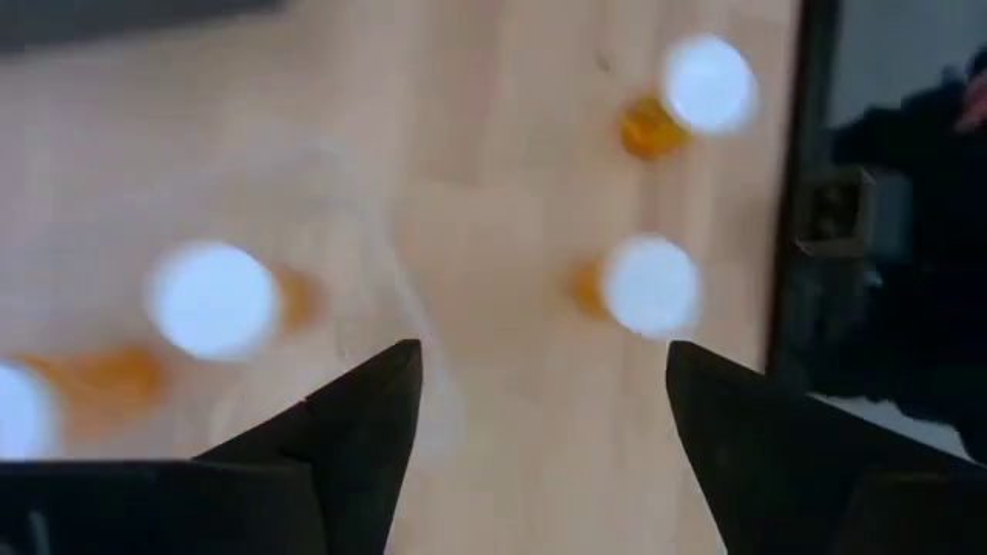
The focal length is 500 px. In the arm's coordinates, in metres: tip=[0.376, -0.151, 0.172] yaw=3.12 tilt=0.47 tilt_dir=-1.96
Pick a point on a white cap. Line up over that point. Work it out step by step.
White cap: at (213, 295)
Going straight down, the gripper lands at: (462, 342)
Error right in the image: about -0.108 m
Error up in the image: about 0.023 m
Image right, in the arm's axes = (cos(yaw), sin(yaw)) = (cos(3.12), sin(3.12)) = (-1.000, 0.022)
Image up, in the arm's axes = (-sin(yaw), cos(yaw)) = (-0.022, -1.000)
Move = error right * image right + error up * image up = -0.108 * (-1.000, 0.022) + 0.023 * (-0.022, -1.000) = (0.107, -0.025) m
Target = tip + move = (0.376, -0.151) + (0.107, -0.025) = (0.483, -0.176) m
Distance to move = sqrt(0.107^2 + (-0.025)^2) = 0.110 m
Already lined up (within 0.02 m)? 0.110 >= 0.02, so no
